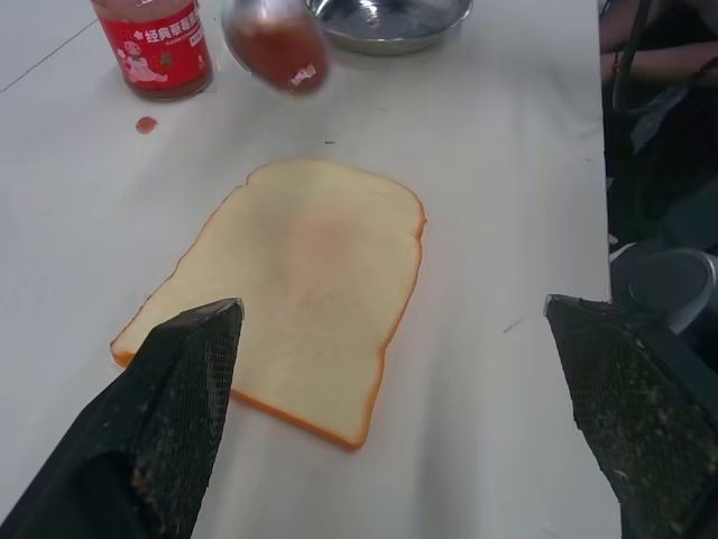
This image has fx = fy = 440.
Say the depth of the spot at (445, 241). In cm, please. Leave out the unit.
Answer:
22.8
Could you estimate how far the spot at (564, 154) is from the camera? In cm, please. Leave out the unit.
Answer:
27.1
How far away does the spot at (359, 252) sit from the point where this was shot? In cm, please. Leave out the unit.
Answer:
21.3
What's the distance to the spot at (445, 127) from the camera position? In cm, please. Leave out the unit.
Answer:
28.1
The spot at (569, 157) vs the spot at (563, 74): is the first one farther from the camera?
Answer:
No
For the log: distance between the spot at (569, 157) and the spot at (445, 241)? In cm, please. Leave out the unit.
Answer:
10.9
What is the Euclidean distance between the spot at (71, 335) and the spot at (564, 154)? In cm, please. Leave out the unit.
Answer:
28.2
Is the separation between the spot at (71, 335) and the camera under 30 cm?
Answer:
Yes
